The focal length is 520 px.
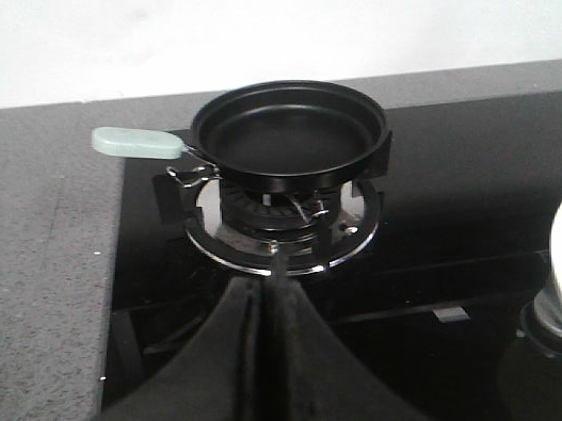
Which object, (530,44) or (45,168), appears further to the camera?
(530,44)

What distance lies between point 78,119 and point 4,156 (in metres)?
0.099

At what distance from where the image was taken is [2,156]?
573 mm

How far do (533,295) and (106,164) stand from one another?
0.424 meters

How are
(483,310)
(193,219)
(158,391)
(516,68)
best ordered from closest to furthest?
(158,391), (483,310), (193,219), (516,68)

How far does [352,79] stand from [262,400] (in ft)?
2.221

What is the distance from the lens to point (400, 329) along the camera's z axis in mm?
377

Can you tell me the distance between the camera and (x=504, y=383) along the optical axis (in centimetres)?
34.4

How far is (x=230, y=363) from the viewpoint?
81 millimetres

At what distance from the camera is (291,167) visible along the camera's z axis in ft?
1.431

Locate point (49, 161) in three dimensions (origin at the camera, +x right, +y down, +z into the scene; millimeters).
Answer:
(-251, -53, 565)

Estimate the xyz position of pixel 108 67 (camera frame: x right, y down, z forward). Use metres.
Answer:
(-0.218, -0.180, 0.652)

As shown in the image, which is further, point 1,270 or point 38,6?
point 38,6

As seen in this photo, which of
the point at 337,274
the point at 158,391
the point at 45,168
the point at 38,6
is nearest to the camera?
the point at 158,391

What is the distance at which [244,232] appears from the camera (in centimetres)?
43.9

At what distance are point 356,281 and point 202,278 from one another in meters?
0.123

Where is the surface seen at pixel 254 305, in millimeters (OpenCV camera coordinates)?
(-5, 19, 107)

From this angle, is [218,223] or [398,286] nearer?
[398,286]

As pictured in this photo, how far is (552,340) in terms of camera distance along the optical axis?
14.46 inches

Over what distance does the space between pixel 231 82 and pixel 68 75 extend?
0.674 feet

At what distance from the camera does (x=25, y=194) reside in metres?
0.518

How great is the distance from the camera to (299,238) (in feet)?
1.421

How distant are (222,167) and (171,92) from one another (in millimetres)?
333
